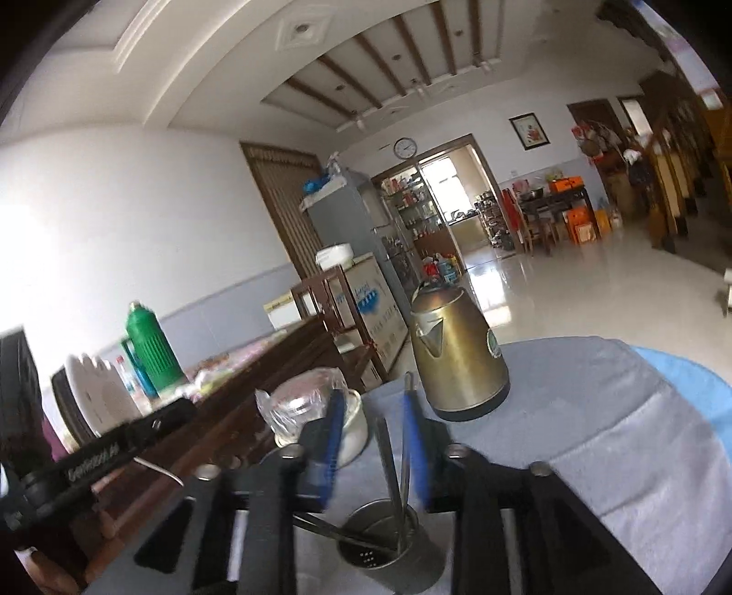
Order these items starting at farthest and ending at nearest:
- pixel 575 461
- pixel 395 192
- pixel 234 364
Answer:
1. pixel 395 192
2. pixel 234 364
3. pixel 575 461

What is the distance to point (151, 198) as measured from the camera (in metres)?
1.300

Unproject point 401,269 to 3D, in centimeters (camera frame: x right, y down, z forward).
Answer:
(34.4, -58.7, 307.0)

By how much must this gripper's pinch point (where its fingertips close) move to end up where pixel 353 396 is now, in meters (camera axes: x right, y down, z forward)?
(-0.031, 0.092, 0.351)

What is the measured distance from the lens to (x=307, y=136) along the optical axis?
3038mm

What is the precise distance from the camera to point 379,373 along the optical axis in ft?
5.389

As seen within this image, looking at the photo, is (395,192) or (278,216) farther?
(395,192)

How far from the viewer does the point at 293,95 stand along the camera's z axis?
2.068m

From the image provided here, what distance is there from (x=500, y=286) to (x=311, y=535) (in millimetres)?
2955

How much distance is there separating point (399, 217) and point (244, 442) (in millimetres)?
3920

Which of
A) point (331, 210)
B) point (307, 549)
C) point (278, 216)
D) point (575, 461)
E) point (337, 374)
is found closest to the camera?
point (575, 461)

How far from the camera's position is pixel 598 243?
2.503 m

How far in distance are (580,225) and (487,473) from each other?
157.85 inches

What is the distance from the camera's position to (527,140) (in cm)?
307.1

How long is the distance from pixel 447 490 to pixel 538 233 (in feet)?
14.136

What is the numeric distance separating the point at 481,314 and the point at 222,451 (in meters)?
0.574

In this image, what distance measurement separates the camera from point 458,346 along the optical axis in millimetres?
398

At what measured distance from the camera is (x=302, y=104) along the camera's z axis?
2.313m

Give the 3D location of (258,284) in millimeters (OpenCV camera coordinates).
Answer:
(-872, -298, 2049)

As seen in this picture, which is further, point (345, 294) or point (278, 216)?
point (278, 216)

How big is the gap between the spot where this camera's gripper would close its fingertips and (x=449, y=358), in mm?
297

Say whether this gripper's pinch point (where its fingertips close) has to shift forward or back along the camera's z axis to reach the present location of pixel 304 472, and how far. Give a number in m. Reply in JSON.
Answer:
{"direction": "back", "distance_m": 0.049}

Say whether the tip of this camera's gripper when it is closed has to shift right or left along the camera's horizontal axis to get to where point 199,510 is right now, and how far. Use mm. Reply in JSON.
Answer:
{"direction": "left", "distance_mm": 49}

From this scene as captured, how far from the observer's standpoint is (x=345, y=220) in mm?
2762

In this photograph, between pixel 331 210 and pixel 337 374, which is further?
pixel 331 210

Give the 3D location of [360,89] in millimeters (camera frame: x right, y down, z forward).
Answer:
(-120, -2649, 2388)

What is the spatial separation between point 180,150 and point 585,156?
16.685ft
